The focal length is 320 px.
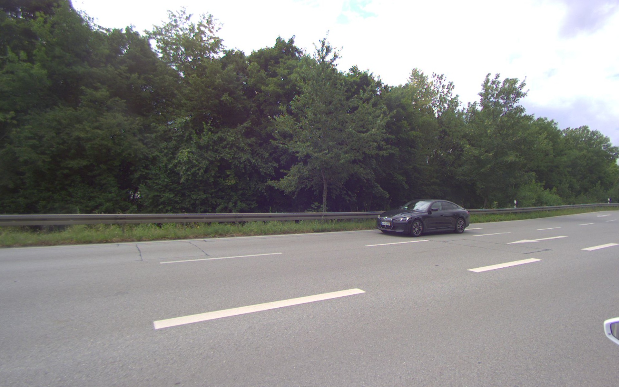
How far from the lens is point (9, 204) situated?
17.4m

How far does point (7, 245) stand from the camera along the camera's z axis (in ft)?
27.4

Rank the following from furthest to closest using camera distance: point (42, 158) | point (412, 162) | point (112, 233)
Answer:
point (412, 162), point (42, 158), point (112, 233)

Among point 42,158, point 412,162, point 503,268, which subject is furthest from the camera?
point 412,162

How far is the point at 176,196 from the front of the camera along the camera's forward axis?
64.4 ft

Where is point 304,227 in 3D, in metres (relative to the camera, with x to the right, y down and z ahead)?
(-0.31, 1.31, 13.43)

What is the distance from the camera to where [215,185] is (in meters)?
20.9

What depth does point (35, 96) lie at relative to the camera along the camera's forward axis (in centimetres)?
2018

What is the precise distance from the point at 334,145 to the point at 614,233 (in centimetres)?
1278

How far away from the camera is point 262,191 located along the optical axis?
24.9 meters

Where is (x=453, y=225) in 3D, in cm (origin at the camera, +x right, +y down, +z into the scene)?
(620, 126, 1391)

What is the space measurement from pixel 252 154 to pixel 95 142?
8777mm

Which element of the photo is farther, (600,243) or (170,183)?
(170,183)

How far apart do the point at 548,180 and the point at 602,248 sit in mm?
40200

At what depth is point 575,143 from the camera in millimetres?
50784

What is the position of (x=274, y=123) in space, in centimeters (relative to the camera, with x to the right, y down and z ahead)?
(-199, -368, 1689)

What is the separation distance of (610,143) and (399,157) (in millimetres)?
47260

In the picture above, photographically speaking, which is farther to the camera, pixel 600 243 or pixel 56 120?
pixel 56 120

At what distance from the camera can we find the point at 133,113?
22210 mm

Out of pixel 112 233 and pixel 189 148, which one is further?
pixel 189 148

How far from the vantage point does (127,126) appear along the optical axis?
64.2ft

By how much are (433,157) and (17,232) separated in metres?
31.5

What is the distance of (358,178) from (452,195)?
16.5 meters
